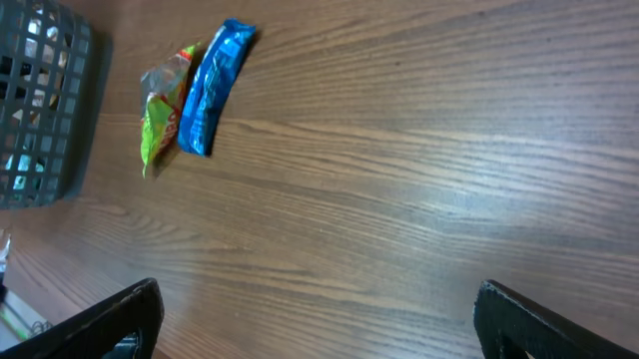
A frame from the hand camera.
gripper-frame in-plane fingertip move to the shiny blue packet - left: 13.3 centimeters; up: 2.0 centimeters
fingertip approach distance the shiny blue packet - 36.6 centimeters
